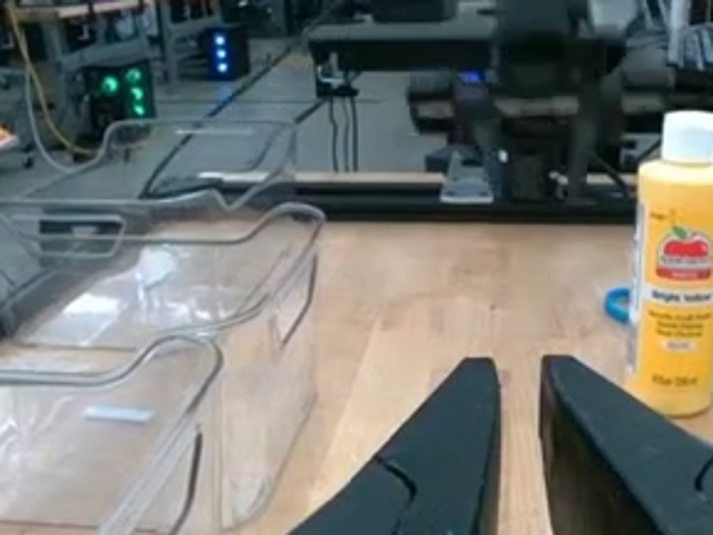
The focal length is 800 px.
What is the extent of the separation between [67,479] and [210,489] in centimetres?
14.9

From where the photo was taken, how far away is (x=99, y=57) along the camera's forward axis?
4986 mm

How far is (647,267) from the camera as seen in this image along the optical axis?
40.7 cm

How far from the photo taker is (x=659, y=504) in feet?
0.210

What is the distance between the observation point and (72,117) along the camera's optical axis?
4970 millimetres

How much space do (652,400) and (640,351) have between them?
0.097 feet

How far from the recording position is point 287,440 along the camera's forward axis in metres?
0.446

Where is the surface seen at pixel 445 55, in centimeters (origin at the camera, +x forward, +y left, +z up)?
(111.1, -12.7, 29.9)

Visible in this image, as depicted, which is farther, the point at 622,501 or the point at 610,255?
the point at 610,255

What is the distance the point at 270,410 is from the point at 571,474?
0.344 metres

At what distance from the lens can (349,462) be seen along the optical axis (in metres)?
0.419

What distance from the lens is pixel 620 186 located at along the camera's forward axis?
30.33 inches

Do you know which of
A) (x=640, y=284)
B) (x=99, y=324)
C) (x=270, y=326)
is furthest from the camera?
(x=99, y=324)

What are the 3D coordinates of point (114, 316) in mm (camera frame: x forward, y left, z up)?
(603, 174, -36)

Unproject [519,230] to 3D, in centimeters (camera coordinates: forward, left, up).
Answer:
(73.9, -15.4, 3.5)

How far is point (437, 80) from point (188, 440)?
0.346 metres

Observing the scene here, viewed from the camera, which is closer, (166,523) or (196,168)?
(166,523)

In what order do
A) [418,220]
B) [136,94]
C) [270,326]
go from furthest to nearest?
[136,94] → [418,220] → [270,326]

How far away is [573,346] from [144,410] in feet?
0.885

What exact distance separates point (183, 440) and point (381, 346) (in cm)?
28.4

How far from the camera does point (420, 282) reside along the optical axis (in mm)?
638

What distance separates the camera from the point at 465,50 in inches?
43.12

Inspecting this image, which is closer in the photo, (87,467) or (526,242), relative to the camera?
(87,467)
